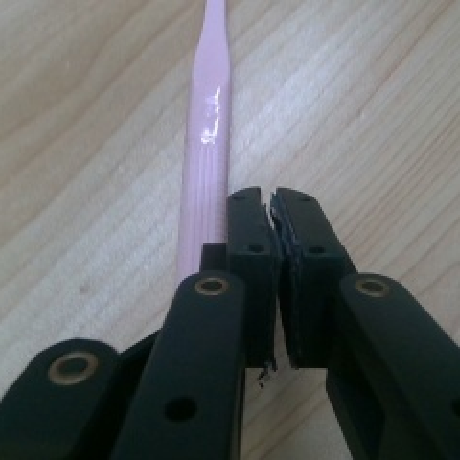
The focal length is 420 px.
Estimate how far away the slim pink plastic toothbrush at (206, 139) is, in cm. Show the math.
Actual size ≈ 1.3 cm
Endpoints: (187, 139), (229, 141)
Size in the image = sqrt((229 - 187)^2 + (141 - 139)^2) = 42 px
Depth = focal length * actual size / size in the image = 420 * 1.3 / 42 = 13.0 cm
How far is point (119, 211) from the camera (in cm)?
12.0
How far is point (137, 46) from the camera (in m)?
0.132
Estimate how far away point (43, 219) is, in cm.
11.8
